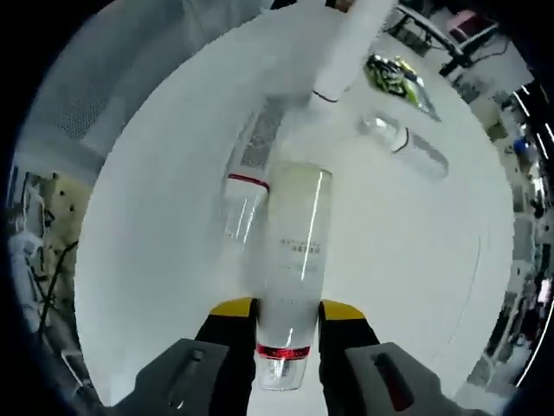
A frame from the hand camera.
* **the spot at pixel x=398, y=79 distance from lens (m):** 0.20
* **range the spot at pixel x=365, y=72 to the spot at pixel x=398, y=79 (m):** 0.08
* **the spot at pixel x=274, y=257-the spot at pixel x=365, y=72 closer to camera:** spot at pixel x=274, y=257
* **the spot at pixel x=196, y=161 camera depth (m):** 0.13
